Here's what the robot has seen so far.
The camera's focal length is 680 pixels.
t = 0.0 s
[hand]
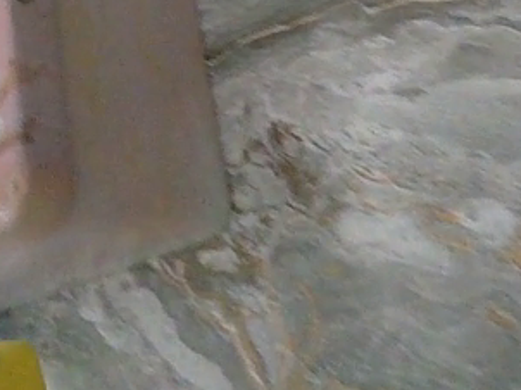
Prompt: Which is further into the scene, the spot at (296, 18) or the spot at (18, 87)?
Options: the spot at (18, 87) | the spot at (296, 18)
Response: the spot at (296, 18)

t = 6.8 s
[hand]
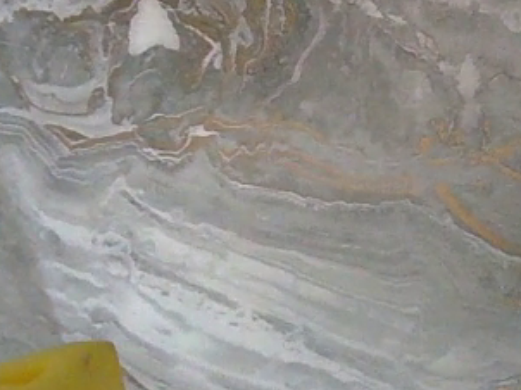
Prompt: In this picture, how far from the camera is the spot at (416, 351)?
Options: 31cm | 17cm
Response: 17cm

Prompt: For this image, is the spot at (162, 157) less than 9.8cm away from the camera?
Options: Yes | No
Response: No

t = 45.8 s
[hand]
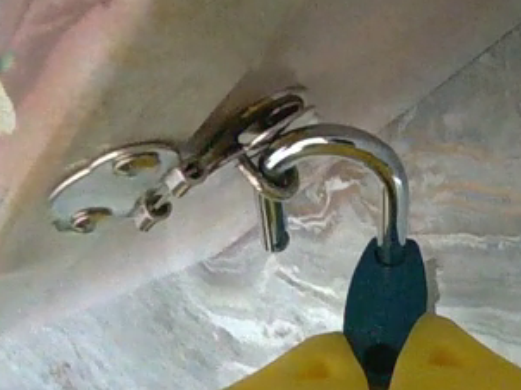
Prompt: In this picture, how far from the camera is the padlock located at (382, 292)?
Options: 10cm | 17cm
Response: 10cm

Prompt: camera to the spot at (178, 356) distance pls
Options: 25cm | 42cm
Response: 25cm

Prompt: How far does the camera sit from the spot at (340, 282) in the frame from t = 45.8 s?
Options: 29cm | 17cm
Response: 17cm

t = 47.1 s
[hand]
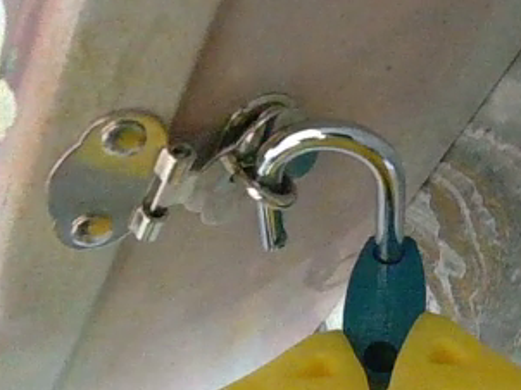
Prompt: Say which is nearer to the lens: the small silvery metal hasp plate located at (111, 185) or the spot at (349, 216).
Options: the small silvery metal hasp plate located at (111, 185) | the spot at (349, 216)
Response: the small silvery metal hasp plate located at (111, 185)

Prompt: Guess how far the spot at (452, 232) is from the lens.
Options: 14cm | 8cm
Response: 14cm

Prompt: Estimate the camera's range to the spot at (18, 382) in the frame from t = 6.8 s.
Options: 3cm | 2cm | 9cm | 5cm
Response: 9cm

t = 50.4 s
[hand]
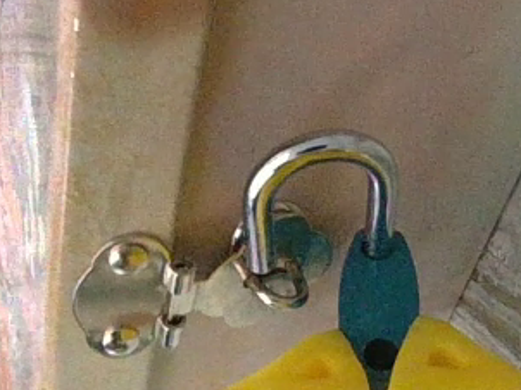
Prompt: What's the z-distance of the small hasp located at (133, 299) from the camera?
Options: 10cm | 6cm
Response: 10cm

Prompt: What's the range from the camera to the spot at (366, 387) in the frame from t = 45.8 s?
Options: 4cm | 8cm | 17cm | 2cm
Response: 8cm

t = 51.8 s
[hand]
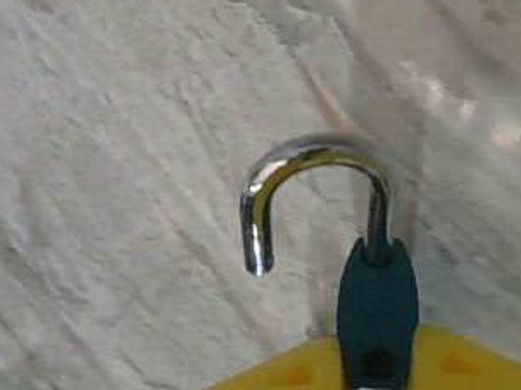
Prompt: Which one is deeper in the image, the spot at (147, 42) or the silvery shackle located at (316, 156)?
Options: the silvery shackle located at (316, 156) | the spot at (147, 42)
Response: the spot at (147, 42)

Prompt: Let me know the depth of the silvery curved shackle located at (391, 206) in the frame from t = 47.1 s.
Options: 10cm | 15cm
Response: 10cm

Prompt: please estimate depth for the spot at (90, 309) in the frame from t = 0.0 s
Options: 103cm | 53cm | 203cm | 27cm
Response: 27cm

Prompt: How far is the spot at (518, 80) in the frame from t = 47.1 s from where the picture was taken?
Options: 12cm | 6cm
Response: 12cm

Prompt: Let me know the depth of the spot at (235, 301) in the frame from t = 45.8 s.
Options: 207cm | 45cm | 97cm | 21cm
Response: 21cm

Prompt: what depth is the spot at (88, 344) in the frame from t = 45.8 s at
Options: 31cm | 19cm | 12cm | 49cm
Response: 31cm

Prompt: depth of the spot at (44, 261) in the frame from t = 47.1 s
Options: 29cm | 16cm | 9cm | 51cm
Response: 9cm

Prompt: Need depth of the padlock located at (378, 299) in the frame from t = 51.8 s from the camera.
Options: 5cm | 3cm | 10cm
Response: 10cm

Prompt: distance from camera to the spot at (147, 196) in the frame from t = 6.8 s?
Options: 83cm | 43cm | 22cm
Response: 22cm

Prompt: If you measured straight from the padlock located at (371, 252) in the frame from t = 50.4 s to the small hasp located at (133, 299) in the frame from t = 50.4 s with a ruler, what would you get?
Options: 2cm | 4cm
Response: 4cm

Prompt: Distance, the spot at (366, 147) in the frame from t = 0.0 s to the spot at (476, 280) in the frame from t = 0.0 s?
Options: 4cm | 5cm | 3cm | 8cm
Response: 5cm

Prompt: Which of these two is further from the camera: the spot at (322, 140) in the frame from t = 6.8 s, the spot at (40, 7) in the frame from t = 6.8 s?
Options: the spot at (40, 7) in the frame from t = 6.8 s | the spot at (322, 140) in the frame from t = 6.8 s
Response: the spot at (40, 7) in the frame from t = 6.8 s

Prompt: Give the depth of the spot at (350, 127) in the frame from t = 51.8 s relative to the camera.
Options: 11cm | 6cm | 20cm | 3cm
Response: 11cm

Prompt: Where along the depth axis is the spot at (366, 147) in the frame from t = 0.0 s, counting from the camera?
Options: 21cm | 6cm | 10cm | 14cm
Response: 21cm

